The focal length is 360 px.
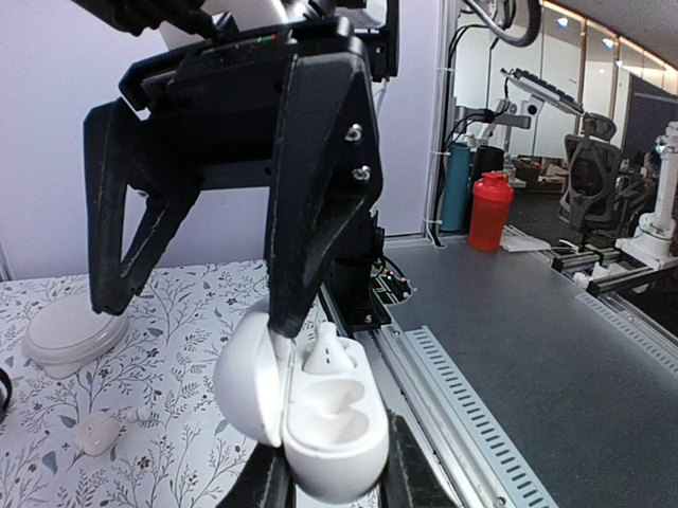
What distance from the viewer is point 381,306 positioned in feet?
1.805

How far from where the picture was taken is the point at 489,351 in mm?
455

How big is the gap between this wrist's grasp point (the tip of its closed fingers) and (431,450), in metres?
0.290

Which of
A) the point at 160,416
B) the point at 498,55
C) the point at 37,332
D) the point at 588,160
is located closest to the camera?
the point at 160,416

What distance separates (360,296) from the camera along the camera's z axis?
56.2 cm

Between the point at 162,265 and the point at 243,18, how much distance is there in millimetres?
659

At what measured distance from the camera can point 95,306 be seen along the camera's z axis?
10.5 cm

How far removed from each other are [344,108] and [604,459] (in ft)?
1.416

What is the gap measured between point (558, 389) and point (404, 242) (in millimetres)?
474

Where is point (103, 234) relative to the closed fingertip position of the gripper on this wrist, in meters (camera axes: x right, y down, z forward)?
(-0.081, -0.057, 0.013)

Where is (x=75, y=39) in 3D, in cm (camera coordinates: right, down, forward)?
(-48.9, -39.4, 47.6)

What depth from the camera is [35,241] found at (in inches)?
23.80

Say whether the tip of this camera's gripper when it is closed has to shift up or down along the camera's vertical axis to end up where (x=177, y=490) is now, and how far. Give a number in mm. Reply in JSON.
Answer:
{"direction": "down", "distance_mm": 172}

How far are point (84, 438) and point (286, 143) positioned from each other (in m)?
0.375

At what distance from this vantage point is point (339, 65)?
0.093 metres

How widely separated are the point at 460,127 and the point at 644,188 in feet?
8.630

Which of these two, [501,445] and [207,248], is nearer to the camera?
[501,445]

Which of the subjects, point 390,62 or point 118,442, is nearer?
point 118,442

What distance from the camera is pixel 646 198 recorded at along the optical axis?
208.6 centimetres

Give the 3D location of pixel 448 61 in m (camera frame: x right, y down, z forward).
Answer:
(0.234, -0.389, 0.657)

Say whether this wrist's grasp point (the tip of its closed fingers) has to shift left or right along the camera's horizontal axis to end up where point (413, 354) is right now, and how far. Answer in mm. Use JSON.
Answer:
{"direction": "right", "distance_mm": 102}

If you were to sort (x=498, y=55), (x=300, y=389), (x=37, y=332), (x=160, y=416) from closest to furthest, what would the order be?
(x=300, y=389)
(x=160, y=416)
(x=37, y=332)
(x=498, y=55)

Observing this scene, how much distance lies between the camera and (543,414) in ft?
1.132

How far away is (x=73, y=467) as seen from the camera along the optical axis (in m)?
0.257

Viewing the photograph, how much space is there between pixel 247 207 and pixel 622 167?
292.2 cm

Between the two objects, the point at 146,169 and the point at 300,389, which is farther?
the point at 146,169

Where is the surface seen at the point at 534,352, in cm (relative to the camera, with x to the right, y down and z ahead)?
(28.2, 14.7, 44.7)
